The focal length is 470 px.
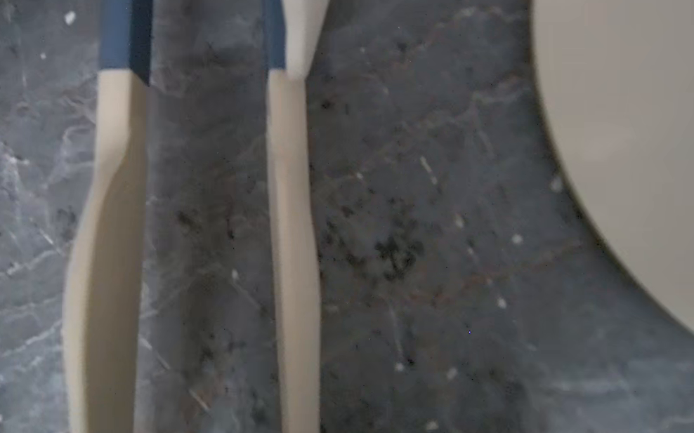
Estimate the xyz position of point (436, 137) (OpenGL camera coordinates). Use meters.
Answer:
(0.018, 0.016, -0.100)

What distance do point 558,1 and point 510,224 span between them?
4.1 centimetres

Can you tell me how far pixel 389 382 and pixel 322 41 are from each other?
71 millimetres

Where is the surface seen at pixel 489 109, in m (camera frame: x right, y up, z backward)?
(0.029, 0.020, -0.098)

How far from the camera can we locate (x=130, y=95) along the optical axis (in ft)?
0.282

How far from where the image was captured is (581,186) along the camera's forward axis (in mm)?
94

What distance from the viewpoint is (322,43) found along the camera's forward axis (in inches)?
4.02

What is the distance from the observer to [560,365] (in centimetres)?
9.9

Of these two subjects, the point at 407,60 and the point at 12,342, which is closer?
the point at 407,60

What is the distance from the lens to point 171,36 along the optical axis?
0.353ft

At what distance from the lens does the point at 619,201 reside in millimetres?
93

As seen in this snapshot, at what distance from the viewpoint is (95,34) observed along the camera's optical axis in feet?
0.364

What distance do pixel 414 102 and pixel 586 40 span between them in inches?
1.32

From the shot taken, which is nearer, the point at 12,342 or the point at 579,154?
the point at 579,154

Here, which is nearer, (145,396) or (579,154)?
(579,154)

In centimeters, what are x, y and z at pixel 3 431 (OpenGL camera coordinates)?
(-9.3, -5.4, -12.3)

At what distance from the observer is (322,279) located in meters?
0.106

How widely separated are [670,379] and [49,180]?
14.5 centimetres

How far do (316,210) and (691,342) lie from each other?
0.250 ft

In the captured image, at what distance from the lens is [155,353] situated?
11.4 centimetres

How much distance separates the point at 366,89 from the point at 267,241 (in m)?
0.039
